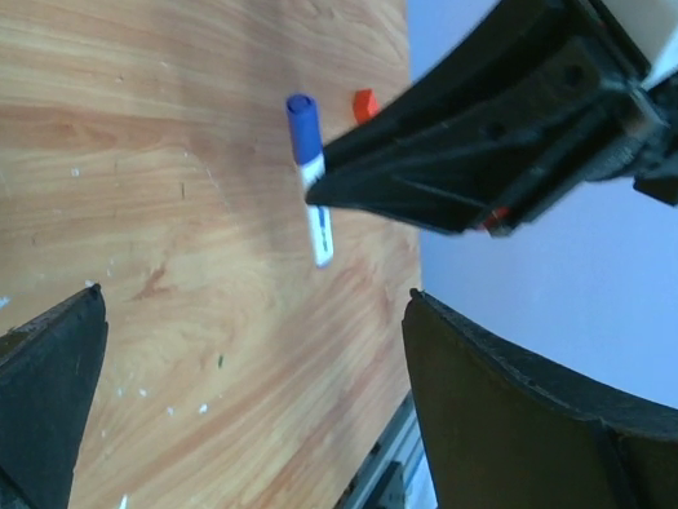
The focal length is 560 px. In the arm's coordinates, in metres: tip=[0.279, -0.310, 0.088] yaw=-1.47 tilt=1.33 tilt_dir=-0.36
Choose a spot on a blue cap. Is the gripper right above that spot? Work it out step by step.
Blue cap: pixel (301, 109)
Going straight down, the gripper lands at: (47, 305)
Error right in the picture ≈ 0.050 m
Error up in the picture ≈ 0.074 m
Picture right, in the arm's axes = (cos(yaw), sin(yaw)) = (cos(-1.47), sin(-1.47)) = (0.101, -0.995)
Picture up, in the arm's axes = (-sin(yaw), cos(yaw)) = (0.995, 0.101)
Move = error right * picture right + error up * picture up = 0.050 * (0.101, -0.995) + 0.074 * (0.995, 0.101) = (0.079, -0.042) m
Goal = tip + move = (0.279, -0.310) + (0.079, -0.042) = (0.358, -0.352) m
Distance to move = sqrt(0.079^2 + (-0.042)^2) = 0.089 m
Lined up (within 0.02 m)? 0.089 >= 0.02, so no
